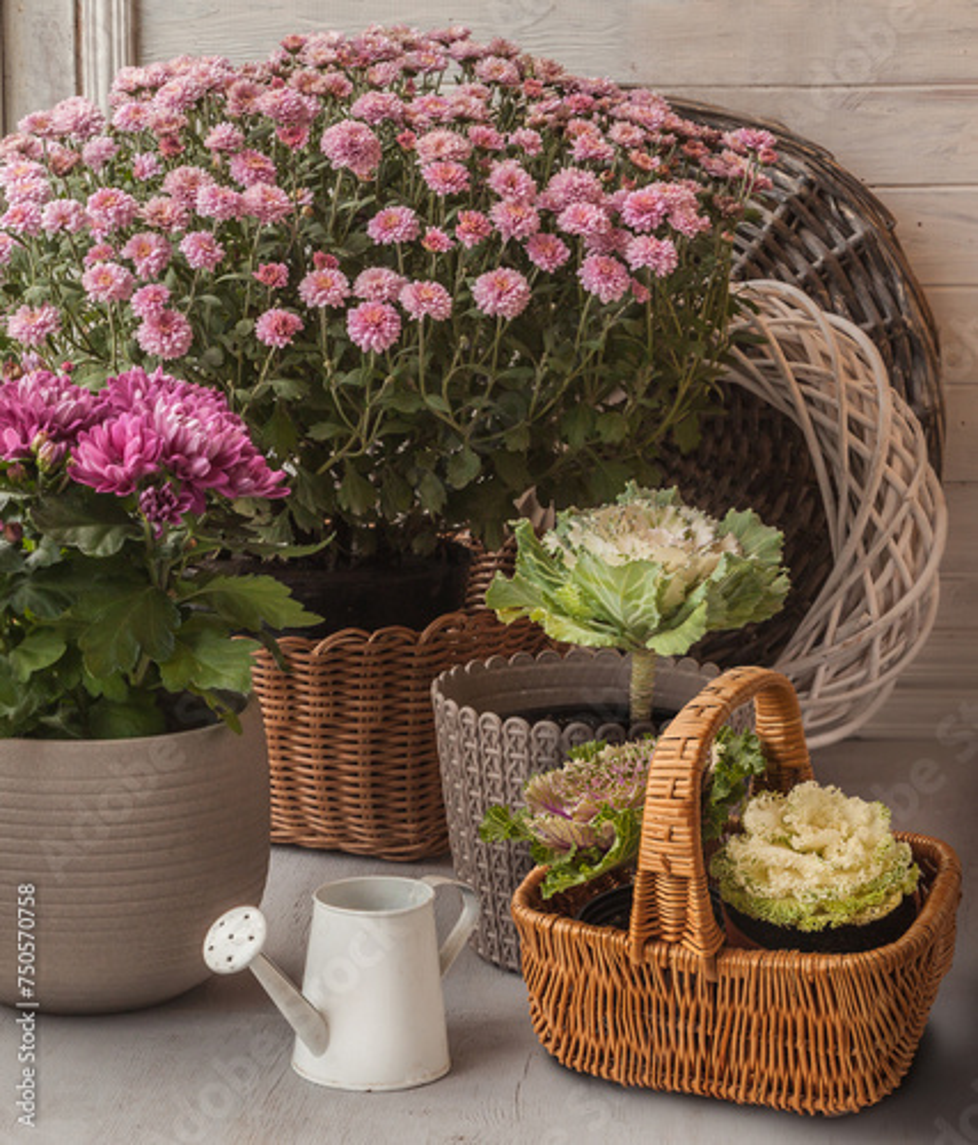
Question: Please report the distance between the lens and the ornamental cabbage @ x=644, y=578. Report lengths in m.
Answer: 1.489 metres

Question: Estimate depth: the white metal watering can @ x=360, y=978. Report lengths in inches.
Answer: 55.8 inches

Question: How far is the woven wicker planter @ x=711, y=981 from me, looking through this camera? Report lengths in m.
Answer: 1.370 metres

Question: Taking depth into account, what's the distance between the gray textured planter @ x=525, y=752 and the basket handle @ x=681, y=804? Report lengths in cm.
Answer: 23.0 centimetres

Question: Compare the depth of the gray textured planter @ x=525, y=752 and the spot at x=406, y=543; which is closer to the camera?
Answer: the gray textured planter @ x=525, y=752

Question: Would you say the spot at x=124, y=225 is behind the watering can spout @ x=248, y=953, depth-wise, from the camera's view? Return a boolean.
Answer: true

